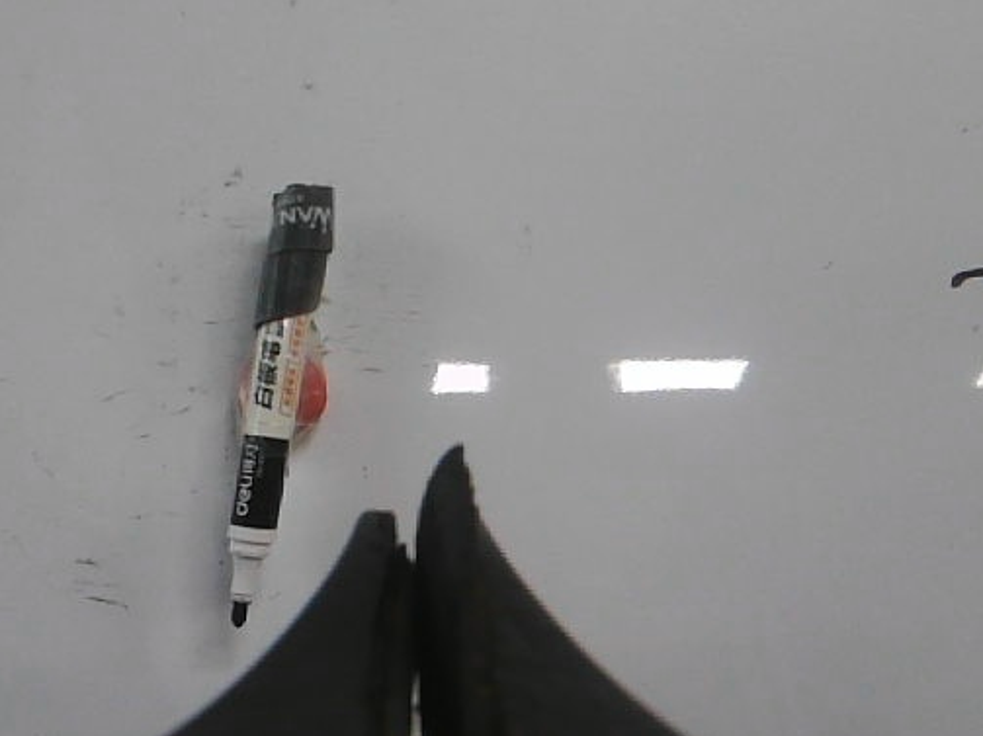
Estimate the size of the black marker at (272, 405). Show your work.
Actual span ≈ 14.2 cm
Opposite edges: (236, 623), (309, 186)
Span in the image = √((309 − 236)² + (623 − 186)²) = 443 px
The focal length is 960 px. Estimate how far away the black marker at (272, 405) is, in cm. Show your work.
Distance from the camera = focal length × actual span / span in the image = 960 × 14.2 / 443 = 30.8 cm
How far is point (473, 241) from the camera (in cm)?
33.6
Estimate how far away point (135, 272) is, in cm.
32.4
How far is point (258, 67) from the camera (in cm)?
33.4
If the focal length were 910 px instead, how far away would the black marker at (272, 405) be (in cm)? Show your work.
Distance from the camera = focal length × actual span / span in the image = 910 × 14.2 / 443 = 29.2 cm
